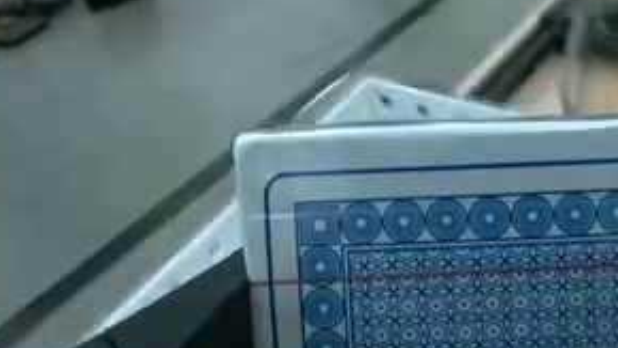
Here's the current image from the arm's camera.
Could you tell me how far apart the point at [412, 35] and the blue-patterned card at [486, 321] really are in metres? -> ~2.44 meters
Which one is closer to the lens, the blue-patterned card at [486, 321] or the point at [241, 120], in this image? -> The blue-patterned card at [486, 321]
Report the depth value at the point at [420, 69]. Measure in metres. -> ~2.27 meters
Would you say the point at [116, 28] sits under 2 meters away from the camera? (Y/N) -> N
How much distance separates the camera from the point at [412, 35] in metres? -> ~2.45 meters
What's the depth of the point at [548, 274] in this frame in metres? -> ~0.09 meters
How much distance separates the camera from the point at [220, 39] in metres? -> ~2.70 meters
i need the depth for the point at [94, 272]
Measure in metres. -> ~1.83 meters
